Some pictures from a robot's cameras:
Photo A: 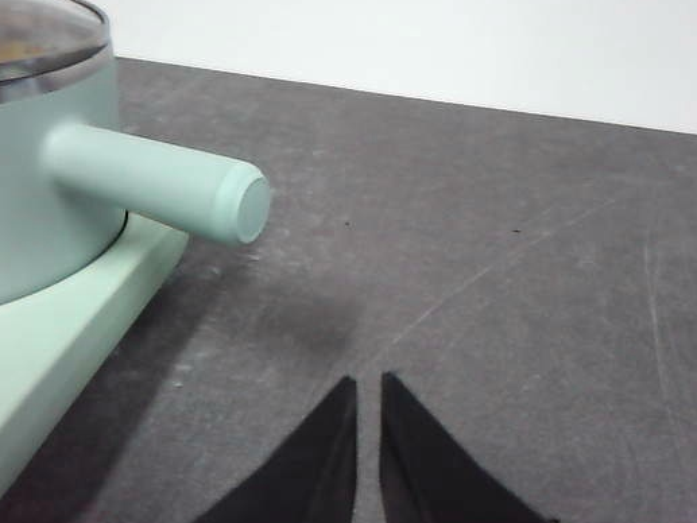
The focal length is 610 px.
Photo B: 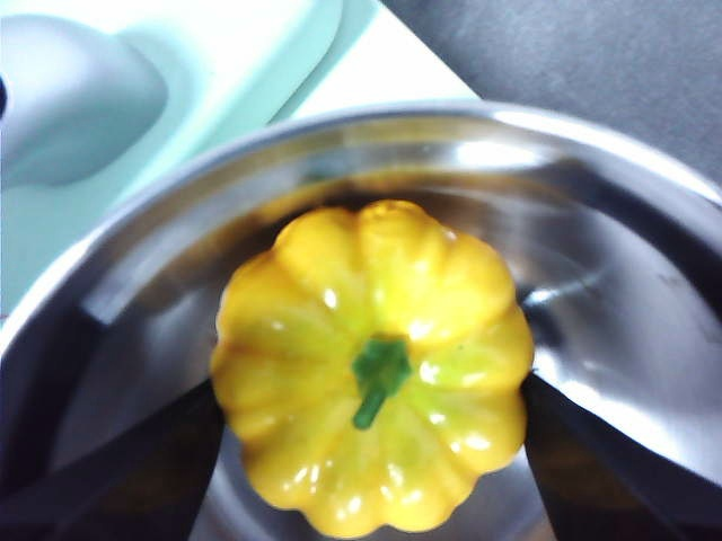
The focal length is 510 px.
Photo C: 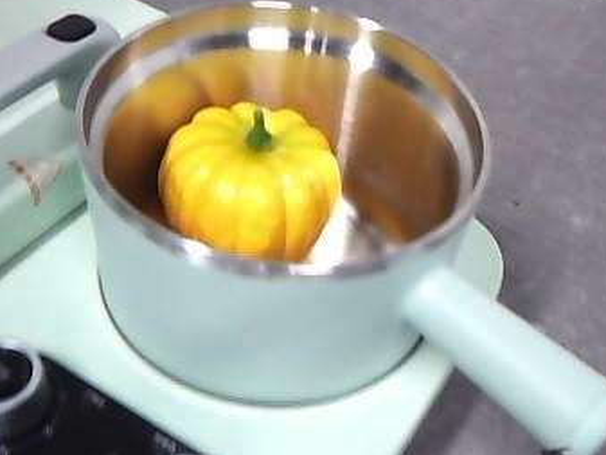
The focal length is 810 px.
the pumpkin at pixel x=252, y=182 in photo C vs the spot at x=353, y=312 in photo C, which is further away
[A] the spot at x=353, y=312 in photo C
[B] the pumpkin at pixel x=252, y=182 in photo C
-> B
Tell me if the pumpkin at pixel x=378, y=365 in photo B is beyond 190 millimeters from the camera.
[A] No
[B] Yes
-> A
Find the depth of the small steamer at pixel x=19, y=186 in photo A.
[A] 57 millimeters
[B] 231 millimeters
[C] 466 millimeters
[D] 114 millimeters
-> B
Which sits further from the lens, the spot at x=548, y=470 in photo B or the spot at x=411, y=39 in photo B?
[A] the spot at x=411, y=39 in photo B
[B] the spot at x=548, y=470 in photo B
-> A
